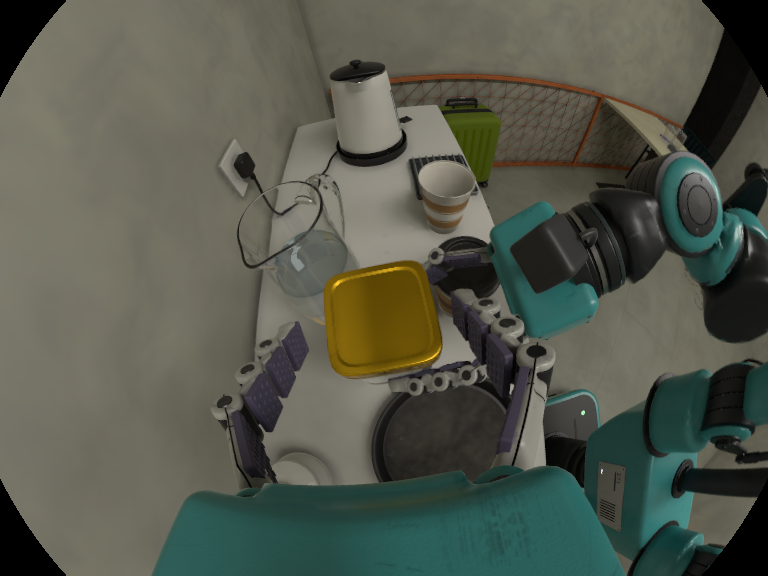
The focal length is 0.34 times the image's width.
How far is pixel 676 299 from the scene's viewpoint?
104.3 cm

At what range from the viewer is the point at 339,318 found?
175 millimetres

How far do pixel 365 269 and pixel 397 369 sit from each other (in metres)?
0.07

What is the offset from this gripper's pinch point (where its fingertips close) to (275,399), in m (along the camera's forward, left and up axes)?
(-0.042, 0.046, -0.027)

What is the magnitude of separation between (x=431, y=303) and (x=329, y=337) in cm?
7.2

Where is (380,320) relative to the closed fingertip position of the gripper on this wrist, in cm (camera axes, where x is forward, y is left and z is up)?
(2.3, -0.2, 0.3)

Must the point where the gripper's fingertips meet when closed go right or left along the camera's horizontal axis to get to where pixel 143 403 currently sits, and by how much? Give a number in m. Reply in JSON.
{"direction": "left", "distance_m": 0.243}

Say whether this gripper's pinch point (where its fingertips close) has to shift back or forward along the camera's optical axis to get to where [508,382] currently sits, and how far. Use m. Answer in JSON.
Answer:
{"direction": "back", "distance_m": 0.060}

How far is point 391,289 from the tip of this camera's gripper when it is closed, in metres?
0.04

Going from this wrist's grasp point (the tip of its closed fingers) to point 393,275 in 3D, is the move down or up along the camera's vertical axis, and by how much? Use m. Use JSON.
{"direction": "up", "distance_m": 0.034}

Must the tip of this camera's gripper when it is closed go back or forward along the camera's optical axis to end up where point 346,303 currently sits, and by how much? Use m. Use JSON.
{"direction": "forward", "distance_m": 0.031}

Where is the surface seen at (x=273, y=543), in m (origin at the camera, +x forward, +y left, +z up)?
(0.025, 0.018, -0.042)

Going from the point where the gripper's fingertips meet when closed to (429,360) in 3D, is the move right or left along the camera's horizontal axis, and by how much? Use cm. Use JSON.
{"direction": "right", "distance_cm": 3.3}

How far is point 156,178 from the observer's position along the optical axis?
8.12 inches

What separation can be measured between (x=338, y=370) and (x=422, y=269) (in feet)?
0.29

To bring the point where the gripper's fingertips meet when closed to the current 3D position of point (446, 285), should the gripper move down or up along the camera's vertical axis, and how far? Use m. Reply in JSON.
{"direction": "up", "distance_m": 0.028}

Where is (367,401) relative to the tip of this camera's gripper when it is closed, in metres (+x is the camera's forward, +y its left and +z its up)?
(0.206, 0.020, -0.142)

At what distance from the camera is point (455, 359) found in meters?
0.36

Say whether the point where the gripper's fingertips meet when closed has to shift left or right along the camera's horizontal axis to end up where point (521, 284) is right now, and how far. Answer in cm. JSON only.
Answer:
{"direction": "right", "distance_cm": 9.0}

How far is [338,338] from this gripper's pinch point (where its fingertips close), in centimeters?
3.5
